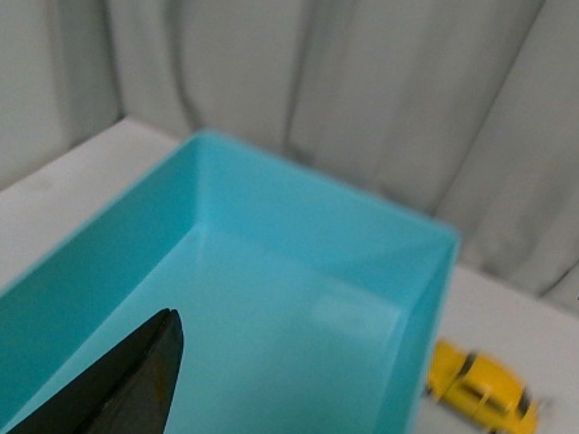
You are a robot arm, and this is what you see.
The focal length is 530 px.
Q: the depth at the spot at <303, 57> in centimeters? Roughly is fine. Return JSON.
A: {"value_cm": 47}
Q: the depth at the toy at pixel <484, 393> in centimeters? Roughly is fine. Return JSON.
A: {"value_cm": 39}
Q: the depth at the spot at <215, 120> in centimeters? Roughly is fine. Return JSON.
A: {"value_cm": 57}
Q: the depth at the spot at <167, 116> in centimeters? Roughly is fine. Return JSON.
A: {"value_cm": 60}
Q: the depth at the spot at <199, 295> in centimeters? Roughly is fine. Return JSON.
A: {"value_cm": 46}
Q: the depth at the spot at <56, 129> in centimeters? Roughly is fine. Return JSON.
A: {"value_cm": 55}
